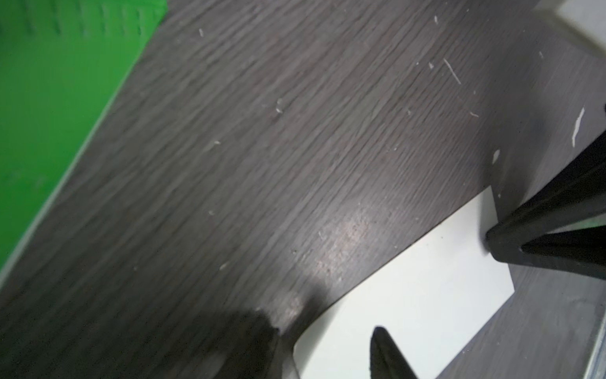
Are the camera and the spot at (337, 84) separated by more than 0.2 metres? Return a boolean.

False

Does the spot at (30, 285) lie beyond 0.1 metres of the camera? Return a boolean.

False

Checking: how far is the spot at (230, 337) from the spot at (552, 292)?

Roughly 0.229 metres

Depth to the spot at (133, 299), please.

Roughly 0.078 metres

Which is at less depth: the spot at (552, 292) or the spot at (180, 195)?

The spot at (180, 195)

Looking at this photo, what's the depth of the spot at (230, 337)?

Roughly 0.089 metres

Distance of the spot at (511, 320) from the lens?

Roughly 0.160 metres

